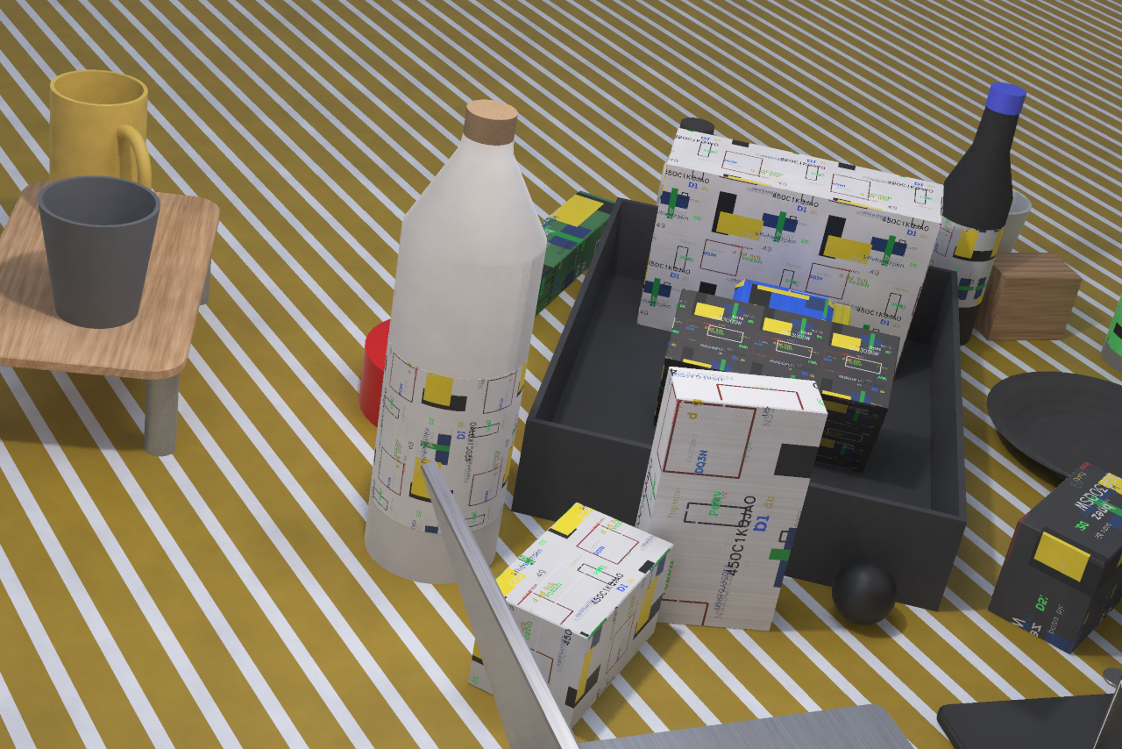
Tell me the distance from the camera to the block at (1027, 297). Answer in cm.

153.6cm

Estimate depth: the mug at (98, 126). Answer in cm.

124.1cm

In this picture, how far from the camera is the cup at (95, 253) (cm)?

113.7cm

Camera-to-bottle at (456, 350) range (cm)?

103.0cm

If I'm looking through this camera, how far away is point (436, 359) (cm)?

103.5cm

Of the two, point (1099, 85) and point (1044, 744), which is closest to the camera?

Point (1044, 744)

Give me the range from the camera to point (741, 538). Answer in cm.

108.8cm

